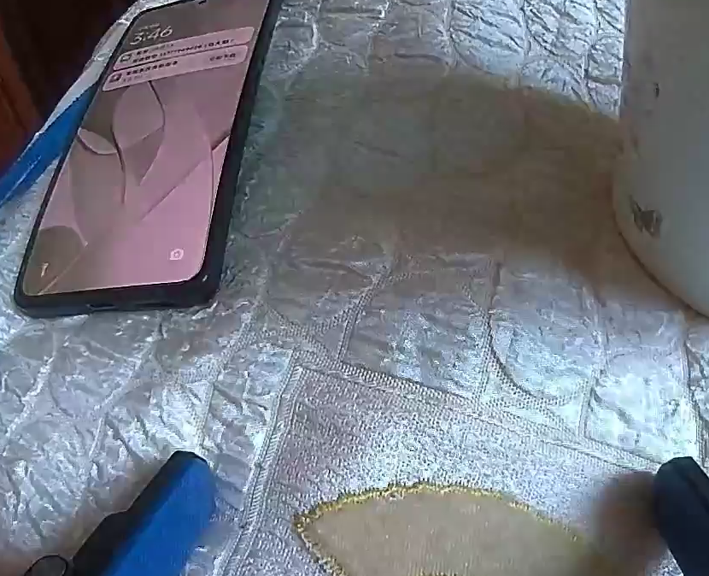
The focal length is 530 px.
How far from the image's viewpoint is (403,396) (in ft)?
0.378

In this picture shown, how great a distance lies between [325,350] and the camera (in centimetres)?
12.5

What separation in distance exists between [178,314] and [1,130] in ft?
3.387

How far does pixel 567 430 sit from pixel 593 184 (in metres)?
0.083

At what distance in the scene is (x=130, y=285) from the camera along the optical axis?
0.141 m

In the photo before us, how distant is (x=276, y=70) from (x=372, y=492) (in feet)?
0.526

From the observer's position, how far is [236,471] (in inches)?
4.25

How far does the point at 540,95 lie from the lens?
171 millimetres

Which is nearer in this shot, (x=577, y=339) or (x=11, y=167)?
(x=577, y=339)

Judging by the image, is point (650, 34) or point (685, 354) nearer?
point (650, 34)

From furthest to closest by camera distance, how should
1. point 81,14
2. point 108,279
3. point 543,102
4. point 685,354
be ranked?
1. point 81,14
2. point 543,102
3. point 108,279
4. point 685,354

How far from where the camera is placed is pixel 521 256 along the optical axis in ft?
0.446

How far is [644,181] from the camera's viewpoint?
4.77 inches

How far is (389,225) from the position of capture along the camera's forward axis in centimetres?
14.7

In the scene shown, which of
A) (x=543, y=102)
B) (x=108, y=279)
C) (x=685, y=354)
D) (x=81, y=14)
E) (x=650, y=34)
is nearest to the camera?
(x=650, y=34)

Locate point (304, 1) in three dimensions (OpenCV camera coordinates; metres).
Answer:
(-0.026, -0.125, 0.207)

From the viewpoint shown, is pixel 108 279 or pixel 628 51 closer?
pixel 628 51

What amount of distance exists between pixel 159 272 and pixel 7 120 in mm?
1031

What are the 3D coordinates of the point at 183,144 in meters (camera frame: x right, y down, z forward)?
(-0.059, -0.049, 0.168)

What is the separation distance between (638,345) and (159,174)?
0.152m

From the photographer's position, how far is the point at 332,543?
96 mm

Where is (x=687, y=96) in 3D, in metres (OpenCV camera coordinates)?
(0.069, -0.043, 0.091)

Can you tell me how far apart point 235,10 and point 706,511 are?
239mm
